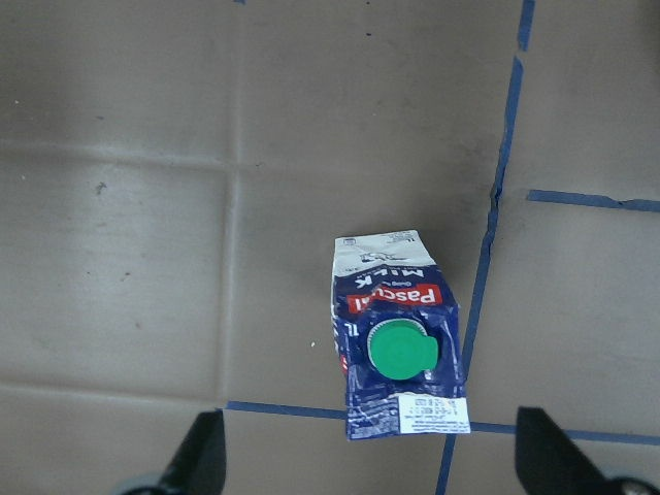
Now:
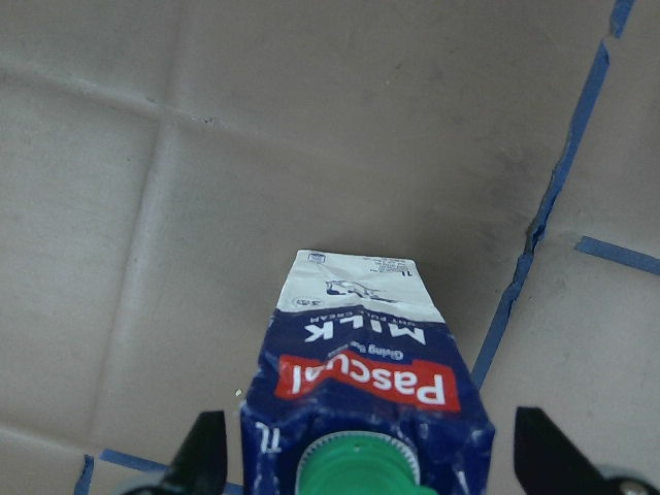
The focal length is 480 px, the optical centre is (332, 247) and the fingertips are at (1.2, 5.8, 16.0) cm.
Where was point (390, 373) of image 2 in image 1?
[405, 293]
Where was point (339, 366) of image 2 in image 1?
[378, 293]
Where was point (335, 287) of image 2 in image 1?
[366, 257]
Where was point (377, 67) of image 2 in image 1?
[365, 106]
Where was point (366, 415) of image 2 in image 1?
[396, 311]
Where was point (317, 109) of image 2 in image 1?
[330, 142]
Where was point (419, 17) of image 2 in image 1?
[386, 66]
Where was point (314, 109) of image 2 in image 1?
[328, 142]
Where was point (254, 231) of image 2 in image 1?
[303, 232]
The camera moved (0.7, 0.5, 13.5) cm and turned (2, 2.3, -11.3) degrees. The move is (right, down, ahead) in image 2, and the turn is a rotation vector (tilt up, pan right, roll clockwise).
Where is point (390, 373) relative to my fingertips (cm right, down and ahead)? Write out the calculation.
Same point in image 1: (405, 293)
Lens distortion: small
Without the rotation = (405, 293) rotated by (-2, -2.3, 11.3) degrees = (374, 321)
Parallax in y = 321 - 373 = -52 px
Pixels from centre = 321 - 247 = 74 px
Depth = (focal length * move down - pixels from centre * move ahead) / parallax = (480 * 0.5 - 74 * 13.5) / (-52) = (240 - 999) / (-52) = -759 / (-52) = 14.6 cm
Right of the camera = (x - centre x) * depth / focal length = (390 - 332) * 14.6 / 480 = 1.8 cm
Down from the camera = (y - centre y) * depth / focal length = (373 - 247) * 14.6 / 480 = 3.8 cm
Offset = (right, down, depth) - fingertips = (1.8, 3.8, 14.6) - (1.2, 5.8, 16.0) = (0.6, -2.0, -1.4) cm
Would closing now pinch that exact spot? no
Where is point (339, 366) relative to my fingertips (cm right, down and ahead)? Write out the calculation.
Same point in image 1: (378, 293)
Lens distortion: small
Without the rotation = (378, 293) rotated by (-2, -2.3, 11.3) degrees = (347, 316)
Parallax in y = 316 - 366 = -50 px
Pixels from centre = 316 - 247 = 69 px
Depth = (focal length * move down - pixels from centre * move ahead) / parallax = (480 * 0.5 - 69 * 13.5) / (-50) = (240 - 931.5) / (-50) = -691.5 / (-50) = 13.8 cm
Right of the camera = (x - centre x) * depth / focal length = (339 - 332) * 13.8 / 480 = 0.2 cm
Down from the camera = (y - centre y) * depth / focal length = (366 - 247) * 13.8 / 480 = 3.4 cm
Offset = (right, down, depth) - fingertips = (0.2, 3.4, 13.8) - (1.2, 5.8, 16.0) = (-1.0, -2.4, -2.2) cm
Would closing now pinch that exact spot? no
